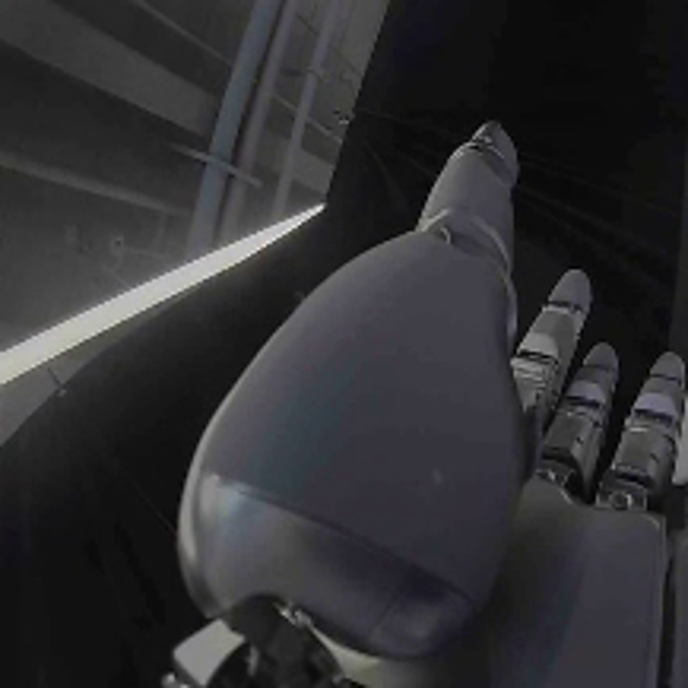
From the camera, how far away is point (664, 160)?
0.852 meters

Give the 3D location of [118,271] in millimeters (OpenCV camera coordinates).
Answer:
(-1309, -276, 2354)

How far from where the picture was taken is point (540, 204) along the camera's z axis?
3.497 feet

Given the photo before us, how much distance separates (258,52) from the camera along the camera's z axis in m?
2.108

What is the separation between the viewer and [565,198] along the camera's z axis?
1021 mm

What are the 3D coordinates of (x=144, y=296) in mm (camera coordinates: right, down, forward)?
(-837, -126, 1737)

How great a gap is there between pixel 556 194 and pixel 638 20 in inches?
20.47

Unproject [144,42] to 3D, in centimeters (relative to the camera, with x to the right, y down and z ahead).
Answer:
(-110.2, -116.8, 191.4)

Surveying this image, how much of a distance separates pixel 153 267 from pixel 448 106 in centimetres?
185.3

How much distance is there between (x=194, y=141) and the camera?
2317mm

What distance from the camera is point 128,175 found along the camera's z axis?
6.990ft

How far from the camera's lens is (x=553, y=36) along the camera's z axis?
1091 millimetres

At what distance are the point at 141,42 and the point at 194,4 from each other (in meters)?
0.350

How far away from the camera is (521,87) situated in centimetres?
115.9

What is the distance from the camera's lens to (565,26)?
1.060 meters
